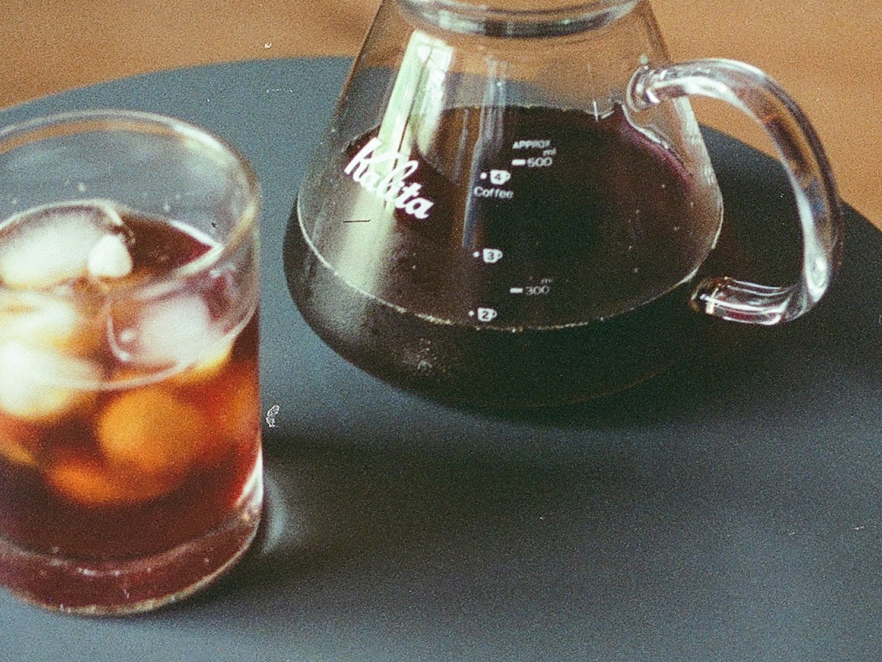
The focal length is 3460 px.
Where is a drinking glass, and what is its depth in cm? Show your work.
Location: (100, 355)
Endpoints: (86, 113), (109, 610)
Size in pixels = √((109 - 86)² + (610 - 113)²) = 498 px
Real size ≈ 12.8 cm
Depth = focal length · real size / size in pixels = 3460 · 12.8 / 498 = 88.9 cm
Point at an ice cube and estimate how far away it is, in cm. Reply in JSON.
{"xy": [48, 243], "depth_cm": 90.0}
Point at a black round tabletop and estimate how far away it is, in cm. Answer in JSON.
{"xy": [367, 585], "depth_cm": 91.7}
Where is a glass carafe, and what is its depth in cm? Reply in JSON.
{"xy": [531, 141], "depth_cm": 94.0}
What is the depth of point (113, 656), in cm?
89.4
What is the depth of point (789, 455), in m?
0.968
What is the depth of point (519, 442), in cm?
96.3
